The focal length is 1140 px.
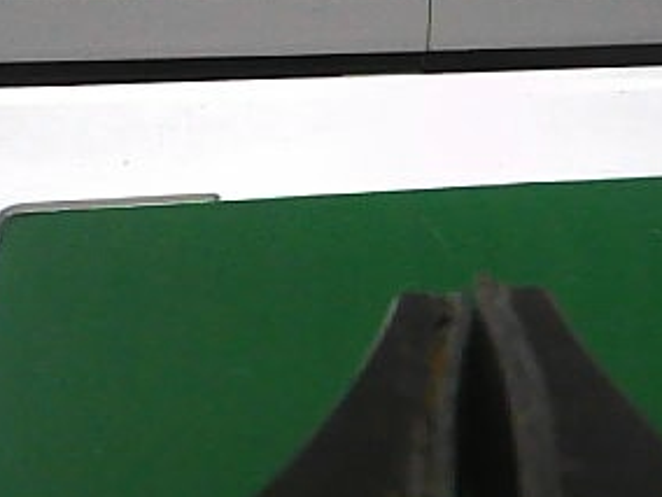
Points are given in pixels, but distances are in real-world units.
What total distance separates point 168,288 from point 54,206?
0.202 ft

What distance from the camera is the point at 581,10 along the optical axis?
0.599 m

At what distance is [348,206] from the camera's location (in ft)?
1.412

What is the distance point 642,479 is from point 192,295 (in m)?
0.326

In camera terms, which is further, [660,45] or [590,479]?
[660,45]

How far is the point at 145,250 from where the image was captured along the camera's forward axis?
0.416 m

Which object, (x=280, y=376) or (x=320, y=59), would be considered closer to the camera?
(x=280, y=376)

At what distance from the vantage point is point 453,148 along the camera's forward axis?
56.6 cm

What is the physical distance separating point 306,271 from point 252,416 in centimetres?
6.4

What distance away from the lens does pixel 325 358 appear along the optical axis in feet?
1.236

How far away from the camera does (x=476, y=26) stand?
0.605 metres

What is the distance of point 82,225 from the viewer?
424mm

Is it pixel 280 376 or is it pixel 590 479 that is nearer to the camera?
pixel 590 479

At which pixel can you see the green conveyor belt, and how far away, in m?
(649, 297), 0.391 m

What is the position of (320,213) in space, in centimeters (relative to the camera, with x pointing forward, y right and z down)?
(42.9, -0.4, -1.3)

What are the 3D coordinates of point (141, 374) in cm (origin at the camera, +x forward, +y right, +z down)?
(37.4, -5.8, 3.8)

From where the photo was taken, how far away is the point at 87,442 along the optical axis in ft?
1.170

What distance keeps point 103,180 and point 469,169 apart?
0.173m
